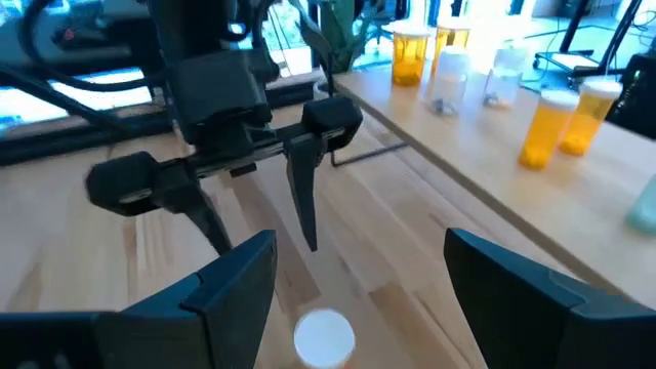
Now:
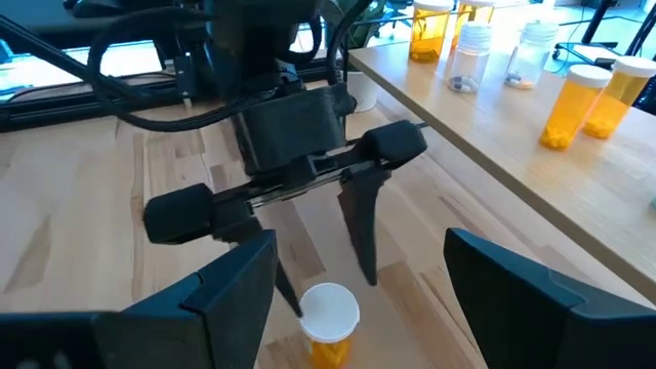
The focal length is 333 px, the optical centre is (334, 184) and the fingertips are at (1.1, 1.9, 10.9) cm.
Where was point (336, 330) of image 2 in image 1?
[332, 357]
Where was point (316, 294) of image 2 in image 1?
[311, 322]
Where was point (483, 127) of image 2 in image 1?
[464, 149]
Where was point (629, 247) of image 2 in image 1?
[607, 262]
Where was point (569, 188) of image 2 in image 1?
[547, 206]
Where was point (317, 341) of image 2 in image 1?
[315, 367]
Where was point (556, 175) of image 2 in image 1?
[535, 194]
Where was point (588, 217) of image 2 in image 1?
[566, 234]
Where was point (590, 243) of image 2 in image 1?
[570, 260]
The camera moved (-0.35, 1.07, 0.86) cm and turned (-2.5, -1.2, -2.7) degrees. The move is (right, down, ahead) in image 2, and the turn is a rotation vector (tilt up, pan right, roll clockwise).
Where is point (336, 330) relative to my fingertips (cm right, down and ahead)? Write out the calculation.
Match in image 1: (332, 357)
Lens distortion: small
Without the rotation = (332, 357) rotated by (2.5, 1.2, 2.7) degrees = (331, 339)
Shift in y = 339 − 330 = 9 px, too small to triangulate
Depth by eye ≈ 23.5 cm
Right of the camera = (x − centre x) × depth ÷ focal length = (336 − 334) × 23.5 ÷ 333 = 0.1 cm
Down from the camera = (y − centre y) × depth ÷ focal length = (330 − 184) × 23.5 ÷ 333 = 10.3 cm
Offset = (right, down, depth) − fingertips = (0.1, 10.3, 23.5) − (1.1, 1.9, 10.9) = (-1.0, 8.4, 12.6) cm
Would the fingertips close on that exact spot? no
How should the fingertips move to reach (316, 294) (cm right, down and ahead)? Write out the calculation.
Match in image 1: (311, 322)
Lens distortion: small
Without the rotation = (311, 322) rotated by (2.5, 1.2, 2.7) degrees = (312, 304)
Shift in y = 304 − 294 = 10 px
Pixels from centre = 304 − 184 = 120 px
Depth = (focal length × move down − pixels from centre × move ahead) ÷ shift = (333 × 1.07 − 120 × 0.86) ÷ 10 = (356.31 − 103.2) ÷ 10 = 253.11 ÷ 10 = 25.3 cm
Right of the camera = (x − centre x) × depth ÷ focal length = (316 − 334) × 25.3 ÷ 333 = -1.4 cm
Down from the camera = (y − centre y) × depth ÷ focal length = (294 − 184) × 25.3 ÷ 333 = 8.4 cm
Offset = (right, down, depth) − fingertips = (-1.4, 8.4, 25.3) − (1.1, 1.9, 10.9) = (-2.5, 6.5, 14.4) cm
Would the fingertips close on that exact spot? no
